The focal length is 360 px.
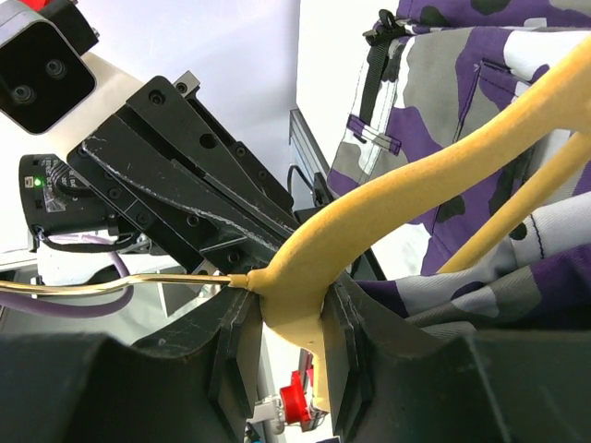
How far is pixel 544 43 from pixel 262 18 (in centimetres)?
55.1

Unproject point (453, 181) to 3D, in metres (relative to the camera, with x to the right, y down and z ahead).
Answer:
(0.042, -0.010, 0.094)

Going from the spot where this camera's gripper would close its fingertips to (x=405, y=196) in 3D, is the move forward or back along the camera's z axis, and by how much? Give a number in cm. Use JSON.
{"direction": "back", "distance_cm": 5.3}

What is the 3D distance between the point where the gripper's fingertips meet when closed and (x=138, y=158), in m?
0.080

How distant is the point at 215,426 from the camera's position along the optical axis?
0.214ft

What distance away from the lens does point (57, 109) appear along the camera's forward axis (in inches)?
6.33

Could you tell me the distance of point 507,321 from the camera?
0.473ft

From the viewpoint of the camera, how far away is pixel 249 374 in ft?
0.311

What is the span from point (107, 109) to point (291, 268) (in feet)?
0.399

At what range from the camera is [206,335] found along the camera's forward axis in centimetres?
7.4

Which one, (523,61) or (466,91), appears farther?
(466,91)

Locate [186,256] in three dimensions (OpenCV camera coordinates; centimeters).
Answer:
(-5.7, 1.9, 19.4)

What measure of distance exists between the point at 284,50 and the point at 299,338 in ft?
2.168

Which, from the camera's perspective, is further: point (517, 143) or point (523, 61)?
point (523, 61)

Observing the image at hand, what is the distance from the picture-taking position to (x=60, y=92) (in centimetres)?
15.9

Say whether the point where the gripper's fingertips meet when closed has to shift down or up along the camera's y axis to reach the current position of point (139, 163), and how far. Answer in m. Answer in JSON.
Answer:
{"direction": "up", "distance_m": 0.043}

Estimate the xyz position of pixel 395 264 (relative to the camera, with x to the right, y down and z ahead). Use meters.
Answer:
(0.118, 0.051, 0.421)

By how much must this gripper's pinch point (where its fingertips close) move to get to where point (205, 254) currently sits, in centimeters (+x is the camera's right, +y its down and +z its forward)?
(-4.1, -0.2, 3.2)

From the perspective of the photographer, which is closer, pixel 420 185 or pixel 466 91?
pixel 420 185

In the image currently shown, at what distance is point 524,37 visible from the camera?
193 millimetres

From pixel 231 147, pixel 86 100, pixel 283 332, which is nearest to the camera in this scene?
pixel 283 332

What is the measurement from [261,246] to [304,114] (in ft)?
1.986

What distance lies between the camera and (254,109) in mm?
763

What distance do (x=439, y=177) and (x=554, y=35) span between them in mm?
151

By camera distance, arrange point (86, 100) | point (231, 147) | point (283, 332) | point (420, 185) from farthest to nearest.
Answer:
point (231, 147) > point (86, 100) > point (283, 332) > point (420, 185)

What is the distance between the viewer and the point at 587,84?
9.5 centimetres

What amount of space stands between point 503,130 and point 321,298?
0.071m
